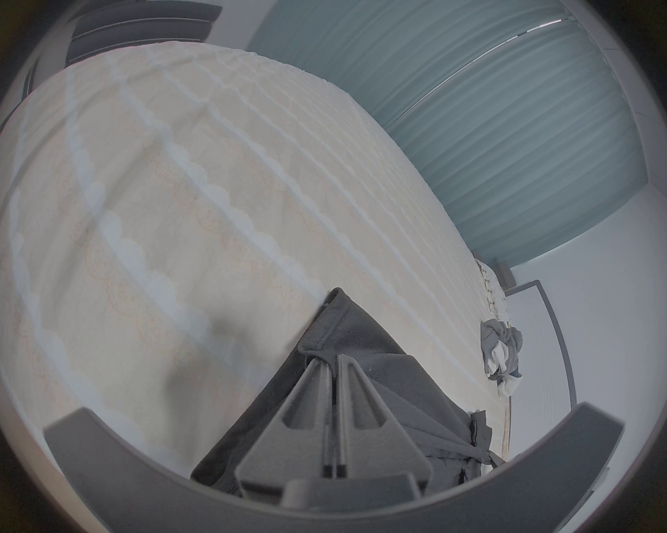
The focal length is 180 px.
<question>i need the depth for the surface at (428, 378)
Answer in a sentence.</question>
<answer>The camera sees the surface at (428, 378) at a depth of 18.7 centimetres.</answer>
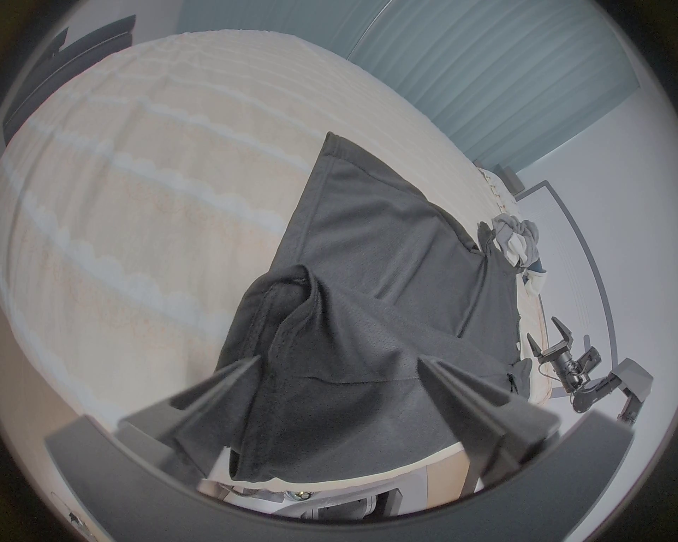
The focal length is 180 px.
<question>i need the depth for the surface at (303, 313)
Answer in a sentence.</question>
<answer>The camera sees the surface at (303, 313) at a depth of 10.5 centimetres.</answer>
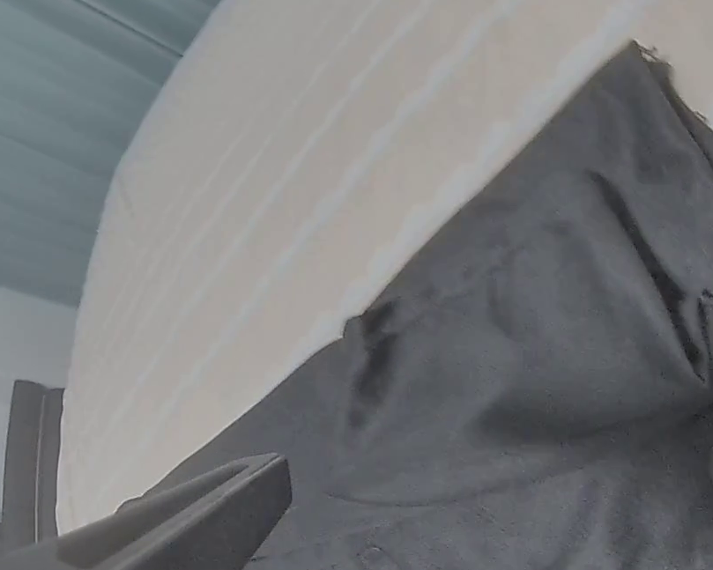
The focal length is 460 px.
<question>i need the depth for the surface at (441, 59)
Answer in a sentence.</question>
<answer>The camera sees the surface at (441, 59) at a depth of 25.5 centimetres.</answer>
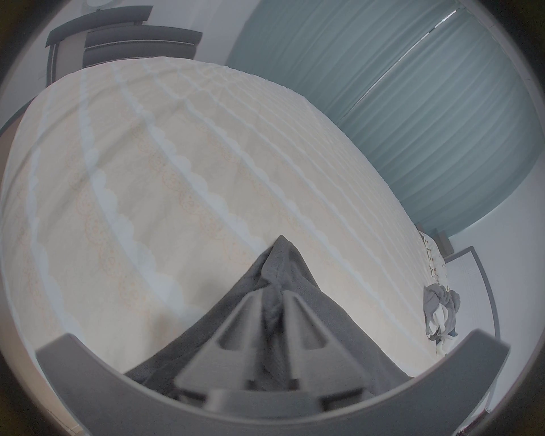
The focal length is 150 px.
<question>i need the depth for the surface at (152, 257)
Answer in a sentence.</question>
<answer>The camera sees the surface at (152, 257) at a depth of 8.4 centimetres.</answer>
